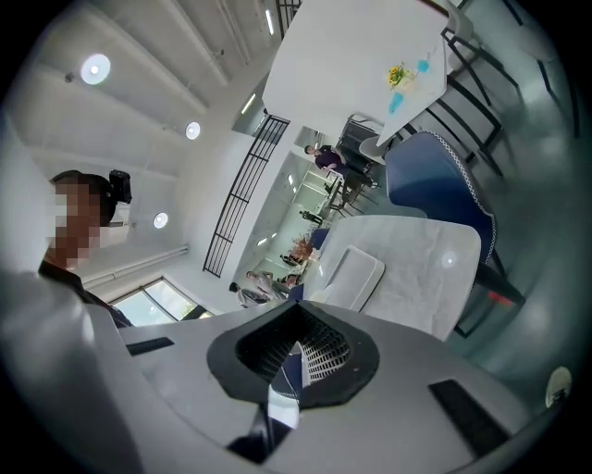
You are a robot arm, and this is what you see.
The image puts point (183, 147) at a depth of 3.55 meters.
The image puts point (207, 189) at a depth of 4.14 meters.
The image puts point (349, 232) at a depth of 0.74 meters.
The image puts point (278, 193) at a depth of 5.03 meters.
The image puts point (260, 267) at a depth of 6.97 meters.
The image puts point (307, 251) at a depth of 1.09 meters.
